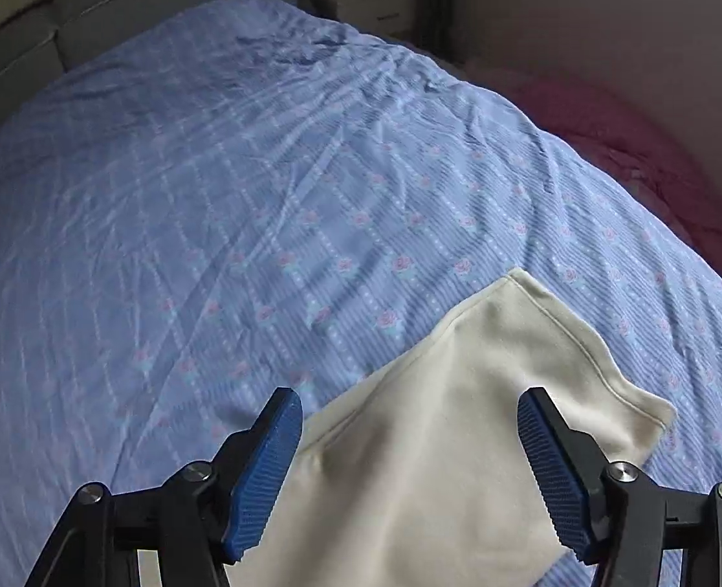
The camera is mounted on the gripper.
How far does the camera sit from the spot at pixel (444, 72)?
A. 0.440 meters
B. 0.732 meters
C. 1.219 meters
D. 0.264 meters
B. 0.732 meters

From the spot at pixel (651, 395), how far is the spot at pixel (414, 408)?
A. 0.233 meters
B. 0.126 meters
A. 0.233 meters

Could you tell me how far apart the spot at pixel (704, 294) and the spot at pixel (590, 232) really are?
A. 0.103 meters
B. 0.188 meters
C. 0.056 meters
D. 0.345 meters
B. 0.188 meters

Tell me the distance from the viewpoint to the spot at pixel (704, 294).
A. 0.379 meters
B. 0.261 meters
A. 0.379 meters

Report the depth value at the spot at pixel (651, 395).
A. 0.299 meters
B. 0.179 meters
A. 0.299 meters

Please determine whether the spot at pixel (414, 408) is closer to the camera than the spot at pixel (590, 232).
A. Yes
B. No
A. Yes

